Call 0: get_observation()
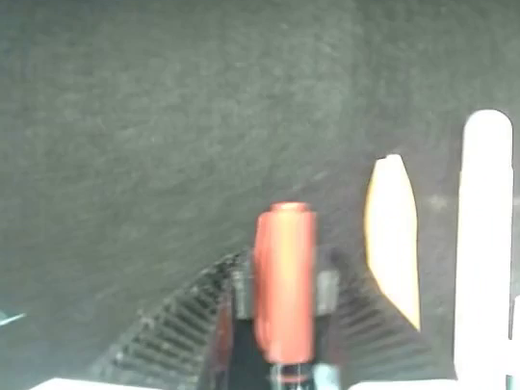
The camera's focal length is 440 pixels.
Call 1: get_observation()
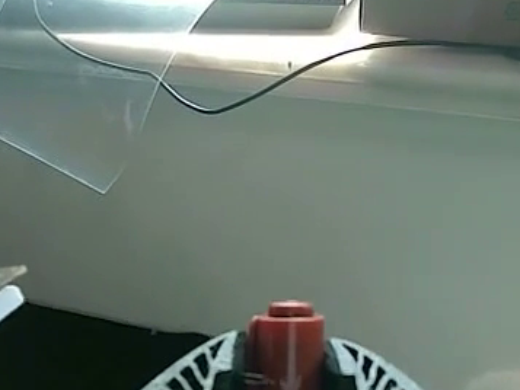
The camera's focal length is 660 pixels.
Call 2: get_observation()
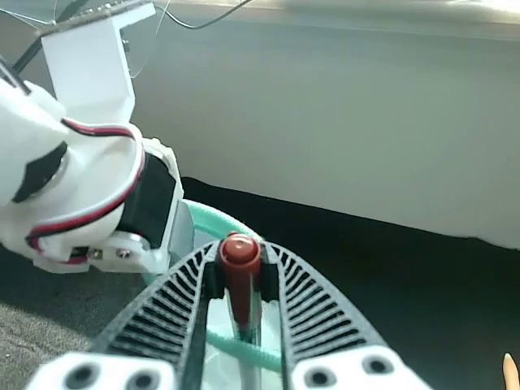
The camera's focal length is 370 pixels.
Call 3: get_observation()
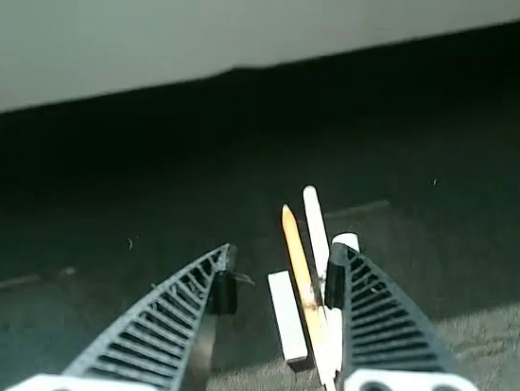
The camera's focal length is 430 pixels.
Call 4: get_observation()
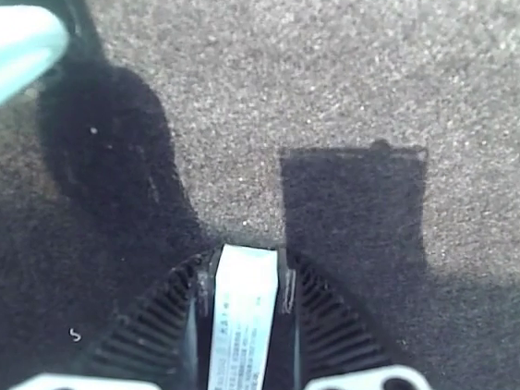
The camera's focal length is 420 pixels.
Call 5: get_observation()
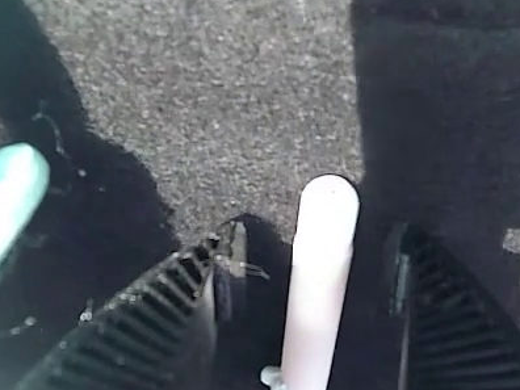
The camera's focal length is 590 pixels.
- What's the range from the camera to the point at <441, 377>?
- 8.9 centimetres
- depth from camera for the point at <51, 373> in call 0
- 12.2 centimetres
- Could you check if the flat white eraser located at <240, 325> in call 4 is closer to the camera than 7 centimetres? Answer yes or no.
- No
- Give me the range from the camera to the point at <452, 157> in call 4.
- 10.7 centimetres
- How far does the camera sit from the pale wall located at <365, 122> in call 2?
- 40.9 centimetres
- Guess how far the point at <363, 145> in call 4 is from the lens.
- 10.6 centimetres
